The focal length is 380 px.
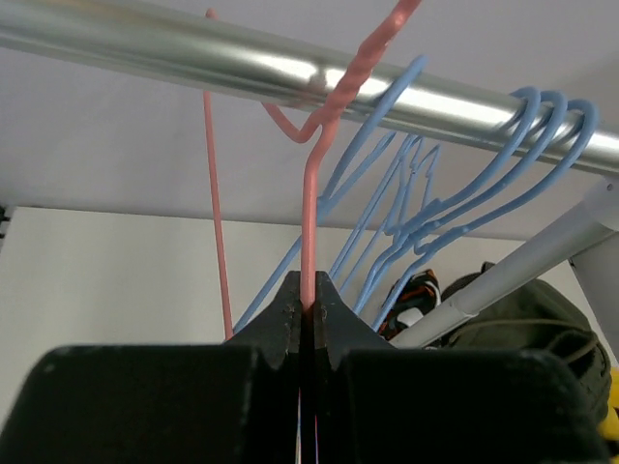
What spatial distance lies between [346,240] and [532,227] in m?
0.432

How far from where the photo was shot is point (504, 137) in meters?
0.131

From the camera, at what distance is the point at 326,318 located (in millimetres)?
96

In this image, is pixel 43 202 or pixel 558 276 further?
pixel 558 276

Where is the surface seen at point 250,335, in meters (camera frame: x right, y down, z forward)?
(-0.014, 0.023, 0.084)

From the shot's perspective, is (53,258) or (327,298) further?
(53,258)

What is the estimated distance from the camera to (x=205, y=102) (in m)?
0.438

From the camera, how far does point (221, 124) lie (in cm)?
48.0

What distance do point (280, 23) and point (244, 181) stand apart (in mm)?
259

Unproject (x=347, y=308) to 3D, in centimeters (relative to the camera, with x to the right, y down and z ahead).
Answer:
(0.9, 2.1, 10.3)

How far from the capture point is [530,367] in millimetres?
33

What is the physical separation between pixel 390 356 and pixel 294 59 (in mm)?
97

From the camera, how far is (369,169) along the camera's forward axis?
0.591 m

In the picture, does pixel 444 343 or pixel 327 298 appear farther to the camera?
pixel 444 343

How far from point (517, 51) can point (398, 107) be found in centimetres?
40.7

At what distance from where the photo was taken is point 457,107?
12.3 centimetres

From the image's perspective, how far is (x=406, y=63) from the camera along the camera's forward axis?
42.7 centimetres

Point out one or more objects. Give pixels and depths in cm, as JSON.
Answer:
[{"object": "rail", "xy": [194, 53], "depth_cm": 10.3}]
